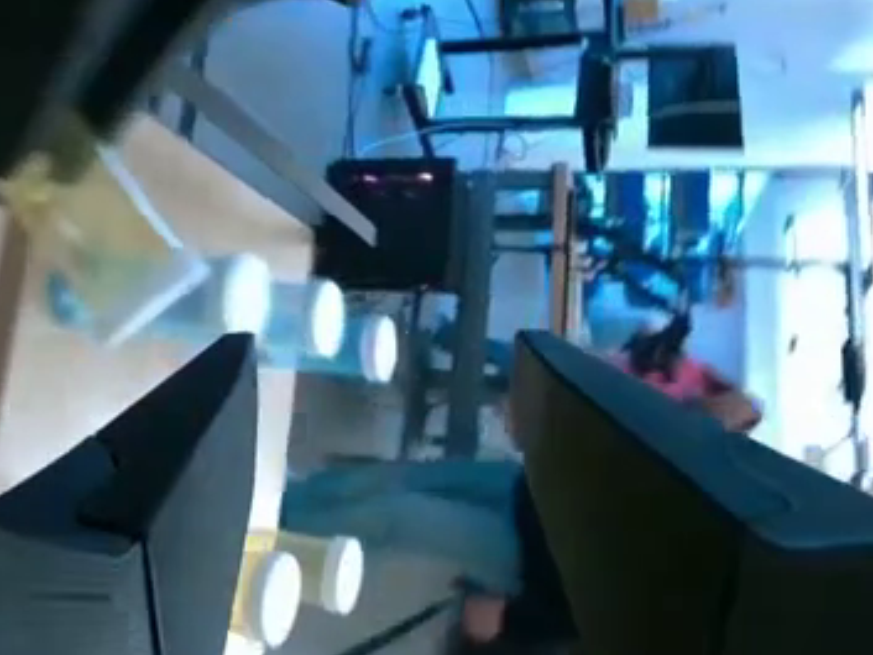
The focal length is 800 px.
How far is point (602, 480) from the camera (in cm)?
7.9
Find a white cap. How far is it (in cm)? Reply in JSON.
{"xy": [347, 562], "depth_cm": 29.9}
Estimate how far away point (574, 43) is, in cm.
391.6
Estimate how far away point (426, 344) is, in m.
3.203
